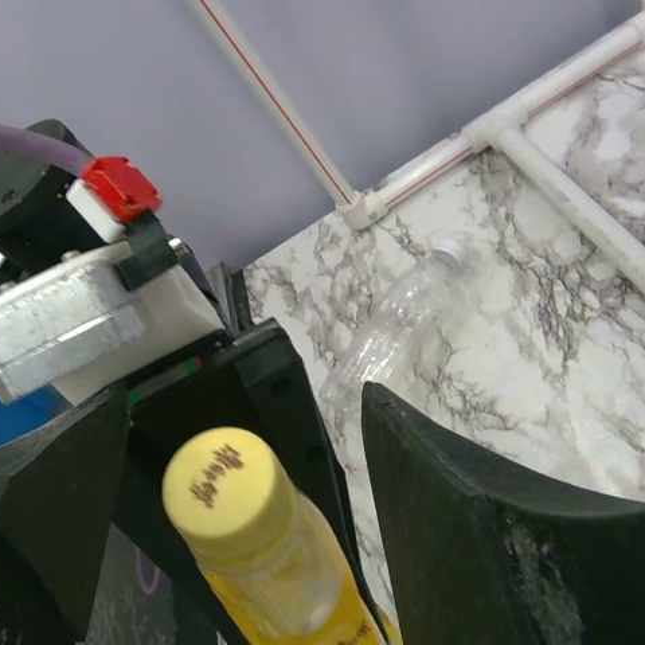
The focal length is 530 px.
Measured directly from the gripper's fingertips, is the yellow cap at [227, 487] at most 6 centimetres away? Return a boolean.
true

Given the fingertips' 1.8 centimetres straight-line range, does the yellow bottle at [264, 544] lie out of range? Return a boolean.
true

